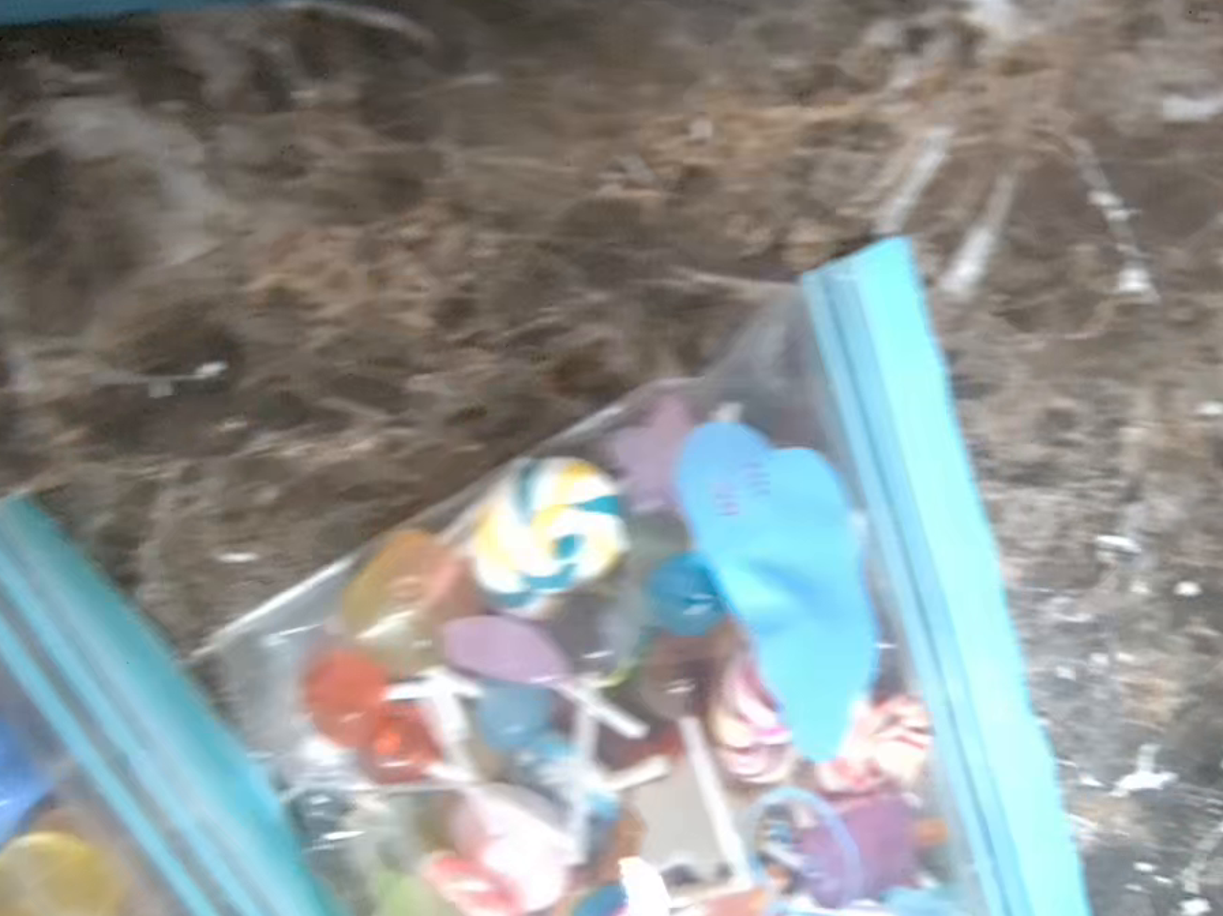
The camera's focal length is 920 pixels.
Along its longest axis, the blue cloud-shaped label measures 0.06 metres.
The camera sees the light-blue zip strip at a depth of 0.19 metres.
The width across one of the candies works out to 0.03 metres.
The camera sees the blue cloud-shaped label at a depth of 0.16 metres.
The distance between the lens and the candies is 0.16 metres.
